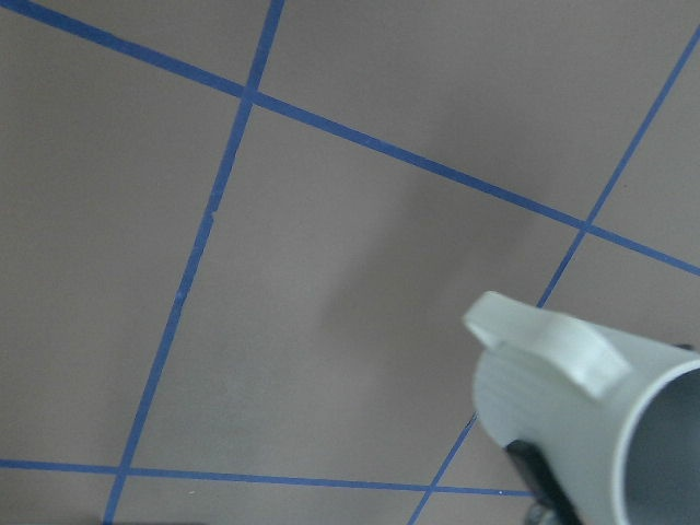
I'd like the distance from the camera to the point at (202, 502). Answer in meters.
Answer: ~0.571 meters
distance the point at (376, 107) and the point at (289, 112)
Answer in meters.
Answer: ~0.076 meters
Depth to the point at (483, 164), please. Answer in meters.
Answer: ~0.492 meters
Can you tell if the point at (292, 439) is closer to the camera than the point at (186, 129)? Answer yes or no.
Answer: no
